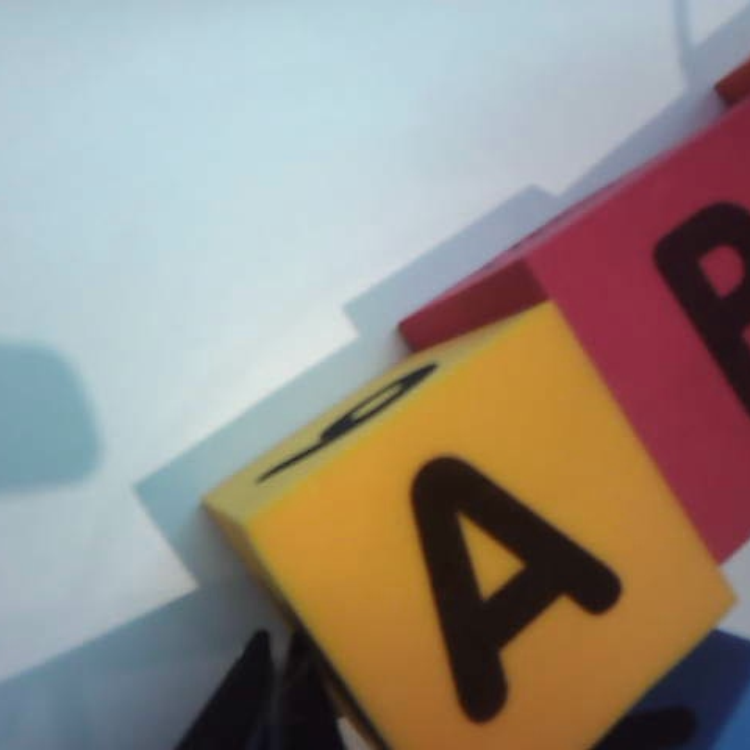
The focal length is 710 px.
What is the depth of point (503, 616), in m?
0.084
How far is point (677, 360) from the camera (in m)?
0.095
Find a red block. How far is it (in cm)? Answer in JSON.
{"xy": [688, 277], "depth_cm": 9.7}
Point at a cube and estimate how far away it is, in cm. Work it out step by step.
Pixel: (474, 535)
Endpoints: (330, 663), (645, 453)
Span in the image = sqrt((645 - 330)^2 + (663 - 453)^2) = 379 px
Real span: about 4.7 cm
Distance = focal length * real span / span in the image = 710 * 4.7 / 379 = 8.8 cm
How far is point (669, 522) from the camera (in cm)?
9.1
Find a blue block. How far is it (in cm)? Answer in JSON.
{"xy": [733, 696], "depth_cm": 9.5}
